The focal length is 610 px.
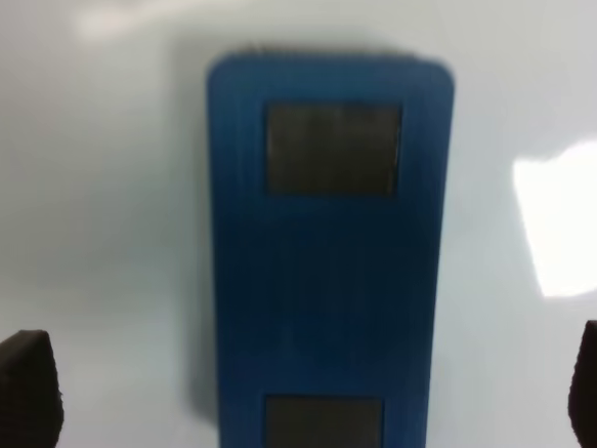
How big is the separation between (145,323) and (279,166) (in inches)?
2.87

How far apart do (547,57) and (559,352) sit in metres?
0.083

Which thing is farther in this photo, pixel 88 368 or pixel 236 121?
pixel 88 368

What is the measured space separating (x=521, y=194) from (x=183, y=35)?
99mm

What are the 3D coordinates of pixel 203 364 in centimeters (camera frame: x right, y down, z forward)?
(-2.8, 4.2, 18.3)

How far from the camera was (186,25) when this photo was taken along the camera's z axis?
0.523ft

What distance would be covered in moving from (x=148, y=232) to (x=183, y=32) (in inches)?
2.17

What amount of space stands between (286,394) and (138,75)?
9.0 cm

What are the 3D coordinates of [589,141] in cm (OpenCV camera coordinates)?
(7.7, -2.2, 16.5)

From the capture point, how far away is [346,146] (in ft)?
0.455

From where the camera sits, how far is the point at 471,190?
171mm

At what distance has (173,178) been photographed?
171 millimetres

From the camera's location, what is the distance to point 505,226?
0.172 metres

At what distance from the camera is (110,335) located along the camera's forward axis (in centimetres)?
18.4

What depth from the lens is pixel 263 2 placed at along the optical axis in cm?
15.8

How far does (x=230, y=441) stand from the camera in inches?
6.21

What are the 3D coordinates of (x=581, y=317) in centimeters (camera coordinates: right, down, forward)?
(8.0, 2.7, 17.7)

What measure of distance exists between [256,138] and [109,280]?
0.071m

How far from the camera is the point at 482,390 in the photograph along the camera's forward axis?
0.184 meters
